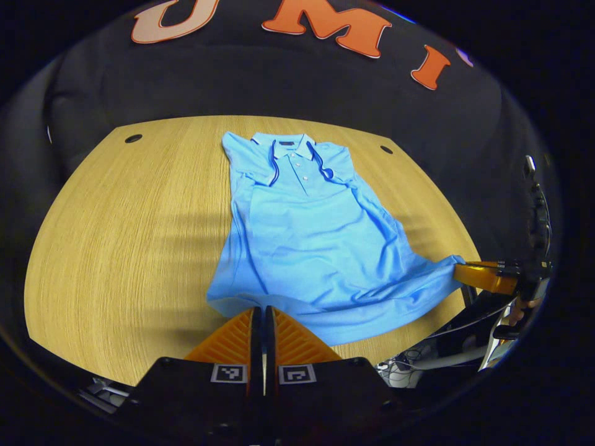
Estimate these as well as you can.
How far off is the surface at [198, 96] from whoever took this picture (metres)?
Approx. 0.443 m
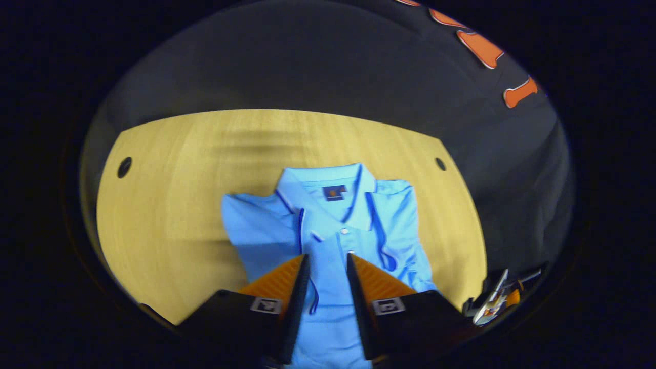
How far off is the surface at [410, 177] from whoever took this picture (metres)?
Approx. 0.344 m
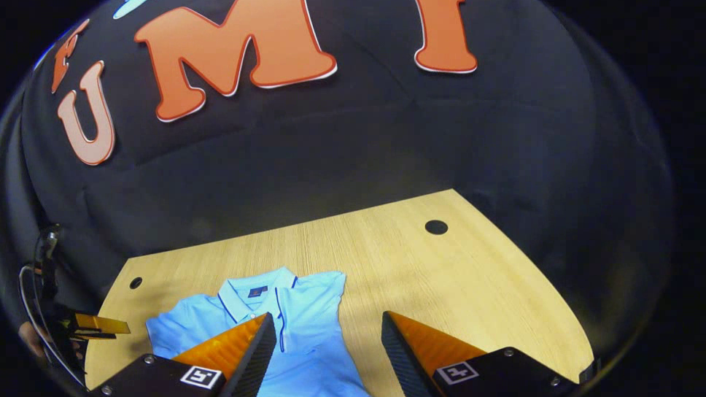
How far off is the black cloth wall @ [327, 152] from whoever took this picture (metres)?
Approx. 0.473 m
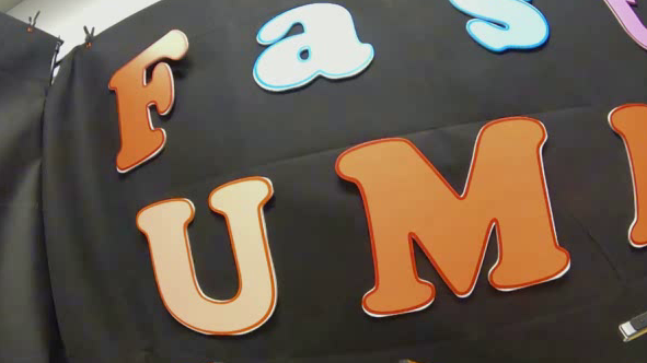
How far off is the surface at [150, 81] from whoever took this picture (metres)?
Approx. 0.775 m
